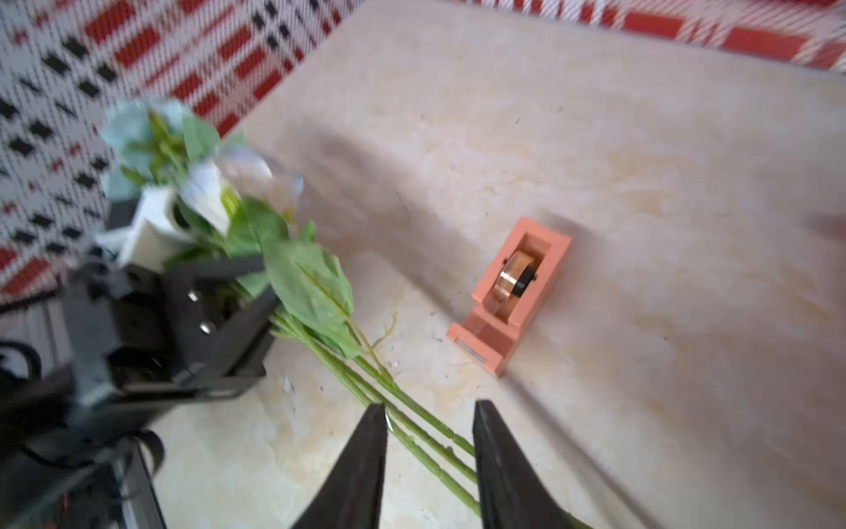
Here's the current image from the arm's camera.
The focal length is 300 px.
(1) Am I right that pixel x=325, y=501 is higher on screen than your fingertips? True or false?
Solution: False
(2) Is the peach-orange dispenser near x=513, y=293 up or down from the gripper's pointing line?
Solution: Down
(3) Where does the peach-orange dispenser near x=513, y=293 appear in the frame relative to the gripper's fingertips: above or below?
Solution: Above
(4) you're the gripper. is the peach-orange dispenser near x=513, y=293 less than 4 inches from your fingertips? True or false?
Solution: False
